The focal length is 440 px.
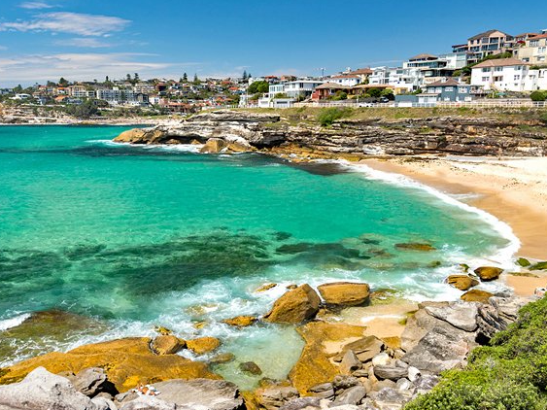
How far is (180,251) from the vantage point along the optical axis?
2907cm

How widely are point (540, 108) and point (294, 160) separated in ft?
124

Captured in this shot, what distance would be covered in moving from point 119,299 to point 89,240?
1012 centimetres

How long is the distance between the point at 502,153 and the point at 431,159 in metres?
9.73

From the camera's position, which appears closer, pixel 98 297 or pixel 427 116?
pixel 98 297

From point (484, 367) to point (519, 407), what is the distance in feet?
9.57

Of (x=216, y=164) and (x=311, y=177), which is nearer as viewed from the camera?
(x=311, y=177)

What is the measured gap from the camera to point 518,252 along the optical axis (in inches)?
1144

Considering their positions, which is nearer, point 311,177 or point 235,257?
point 235,257

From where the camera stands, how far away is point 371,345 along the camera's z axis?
17729 millimetres

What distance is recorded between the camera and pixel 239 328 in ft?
65.0

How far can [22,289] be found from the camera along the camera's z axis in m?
23.0

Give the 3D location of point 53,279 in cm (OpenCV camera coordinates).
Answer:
(-1236, 419, 2422)

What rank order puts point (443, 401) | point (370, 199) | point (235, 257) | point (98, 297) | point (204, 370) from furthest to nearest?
point (370, 199) > point (235, 257) > point (98, 297) > point (204, 370) > point (443, 401)

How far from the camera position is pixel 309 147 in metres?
79.6

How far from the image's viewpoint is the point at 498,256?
28258 mm

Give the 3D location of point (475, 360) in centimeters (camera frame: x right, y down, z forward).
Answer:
(612, 474, 1381)

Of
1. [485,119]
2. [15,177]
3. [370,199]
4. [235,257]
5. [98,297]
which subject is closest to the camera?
[98,297]

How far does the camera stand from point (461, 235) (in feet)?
107

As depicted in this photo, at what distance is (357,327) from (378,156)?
5478cm

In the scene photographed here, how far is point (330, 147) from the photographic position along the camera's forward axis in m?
76.7

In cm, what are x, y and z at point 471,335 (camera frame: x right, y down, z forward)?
(776, 514, 1786)

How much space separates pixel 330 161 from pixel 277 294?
163 ft
